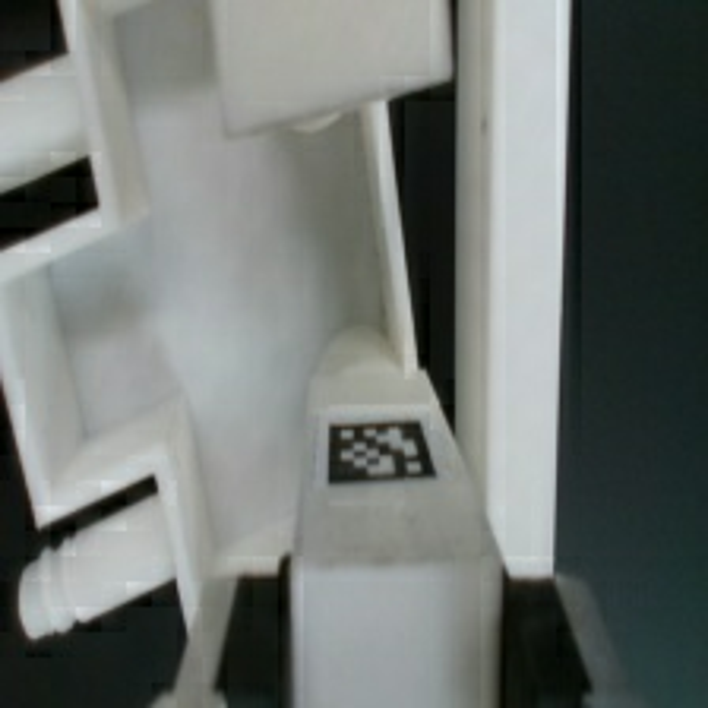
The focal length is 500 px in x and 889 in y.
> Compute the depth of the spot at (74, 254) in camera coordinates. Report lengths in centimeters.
14.4 centimeters
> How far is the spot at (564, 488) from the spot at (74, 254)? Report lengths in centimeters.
16.2 centimeters
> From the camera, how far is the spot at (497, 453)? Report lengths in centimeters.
13.9 centimeters
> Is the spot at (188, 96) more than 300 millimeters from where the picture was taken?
No
